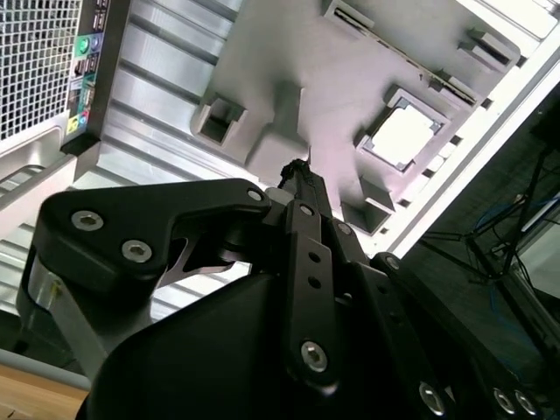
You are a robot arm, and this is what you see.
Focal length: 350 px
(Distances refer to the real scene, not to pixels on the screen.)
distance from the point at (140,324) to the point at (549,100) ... 54.5 inches.
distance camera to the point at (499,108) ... 12.2 inches.
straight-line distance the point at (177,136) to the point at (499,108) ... 11.9 inches.
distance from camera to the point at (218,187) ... 4.4 inches.
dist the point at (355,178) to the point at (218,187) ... 10.2 inches.
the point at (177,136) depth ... 13.6 inches.
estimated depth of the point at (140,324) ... 2.9 inches.
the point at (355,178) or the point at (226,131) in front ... The point at (226,131).
